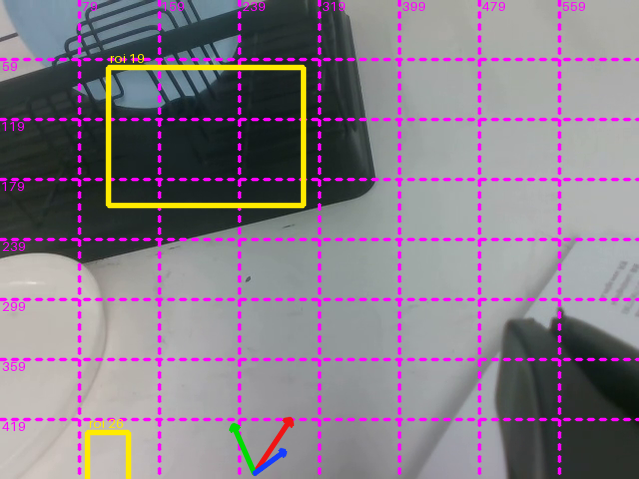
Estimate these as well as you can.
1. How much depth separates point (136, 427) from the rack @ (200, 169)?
About 11.1 centimetres.
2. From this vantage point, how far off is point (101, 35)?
Around 49.9 centimetres.
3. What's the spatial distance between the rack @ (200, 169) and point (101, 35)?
Just about 18.0 centimetres.
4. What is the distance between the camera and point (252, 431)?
I'd say 27.5 centimetres.
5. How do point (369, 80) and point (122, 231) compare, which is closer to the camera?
Point (122, 231) is closest.
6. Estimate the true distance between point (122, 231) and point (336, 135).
Straight line: 15.4 centimetres.
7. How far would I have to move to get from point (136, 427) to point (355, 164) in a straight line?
19.6 centimetres or so.
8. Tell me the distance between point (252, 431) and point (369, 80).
It's about 30.4 centimetres.
